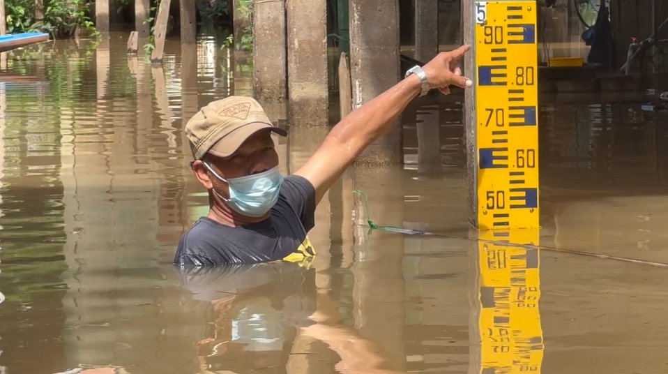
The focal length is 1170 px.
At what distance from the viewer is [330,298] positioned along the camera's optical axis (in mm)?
4836

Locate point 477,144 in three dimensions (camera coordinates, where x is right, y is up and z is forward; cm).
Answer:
(74, 22, 602)

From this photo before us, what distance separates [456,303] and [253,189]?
36.6 inches

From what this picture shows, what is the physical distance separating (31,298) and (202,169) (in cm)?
98

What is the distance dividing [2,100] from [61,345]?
32.6ft

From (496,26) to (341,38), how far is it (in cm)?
677

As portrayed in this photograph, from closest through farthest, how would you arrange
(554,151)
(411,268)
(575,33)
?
(411,268), (554,151), (575,33)

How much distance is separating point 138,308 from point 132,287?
412mm

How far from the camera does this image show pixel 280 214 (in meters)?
4.87

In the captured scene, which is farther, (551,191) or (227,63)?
(227,63)

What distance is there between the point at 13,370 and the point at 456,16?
2017 centimetres

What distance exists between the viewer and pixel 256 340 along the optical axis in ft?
13.6

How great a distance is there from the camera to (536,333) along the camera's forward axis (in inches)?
164

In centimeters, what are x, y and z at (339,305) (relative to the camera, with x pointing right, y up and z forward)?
(2, -48, 470)

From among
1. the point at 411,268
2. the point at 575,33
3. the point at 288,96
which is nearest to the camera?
the point at 411,268

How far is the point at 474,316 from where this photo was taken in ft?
14.6

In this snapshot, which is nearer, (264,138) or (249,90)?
(264,138)

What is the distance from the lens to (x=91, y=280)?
17.4ft

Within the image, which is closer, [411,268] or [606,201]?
[411,268]

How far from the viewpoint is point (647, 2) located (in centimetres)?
1658

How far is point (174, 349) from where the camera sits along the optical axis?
409cm

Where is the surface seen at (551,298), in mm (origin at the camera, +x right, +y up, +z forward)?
(871, -448, 4691)

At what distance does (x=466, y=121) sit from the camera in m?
6.22
